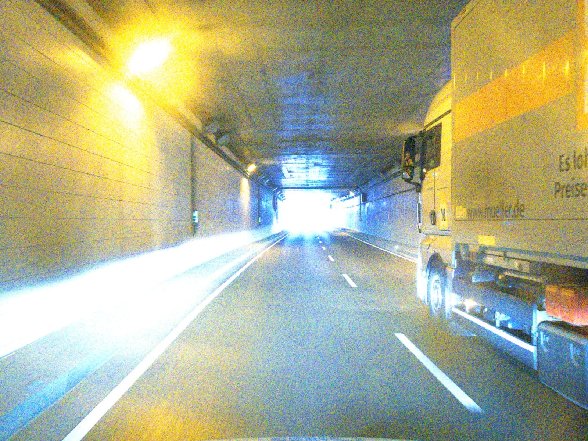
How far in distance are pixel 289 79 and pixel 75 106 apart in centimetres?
693

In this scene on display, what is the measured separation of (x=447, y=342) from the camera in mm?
7564

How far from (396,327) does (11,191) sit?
5.32 m

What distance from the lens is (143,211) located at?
11220 mm

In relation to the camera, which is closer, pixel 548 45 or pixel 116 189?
pixel 548 45

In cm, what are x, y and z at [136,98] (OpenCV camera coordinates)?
(-288, -213, 1079)

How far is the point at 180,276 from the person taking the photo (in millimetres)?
14099

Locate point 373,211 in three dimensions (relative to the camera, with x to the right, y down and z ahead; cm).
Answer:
(659, -72, 4940)

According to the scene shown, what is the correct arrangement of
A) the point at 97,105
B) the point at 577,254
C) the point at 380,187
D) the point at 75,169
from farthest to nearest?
the point at 380,187 > the point at 97,105 > the point at 75,169 > the point at 577,254

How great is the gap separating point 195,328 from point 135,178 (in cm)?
355

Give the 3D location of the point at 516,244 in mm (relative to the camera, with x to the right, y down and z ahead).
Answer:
(2112, 214, 5666)

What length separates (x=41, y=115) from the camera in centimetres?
663

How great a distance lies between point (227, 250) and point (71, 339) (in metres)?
18.1

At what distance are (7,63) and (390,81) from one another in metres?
10.1

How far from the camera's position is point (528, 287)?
6.08 meters

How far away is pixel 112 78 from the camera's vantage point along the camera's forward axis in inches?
368

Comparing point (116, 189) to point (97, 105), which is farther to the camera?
point (116, 189)

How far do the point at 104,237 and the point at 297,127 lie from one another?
42.9 ft

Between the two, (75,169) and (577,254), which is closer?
(577,254)

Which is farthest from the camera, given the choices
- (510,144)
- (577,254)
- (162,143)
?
(162,143)

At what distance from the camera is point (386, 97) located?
16232mm

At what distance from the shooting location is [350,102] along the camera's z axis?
16869 mm

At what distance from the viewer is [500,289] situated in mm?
6437
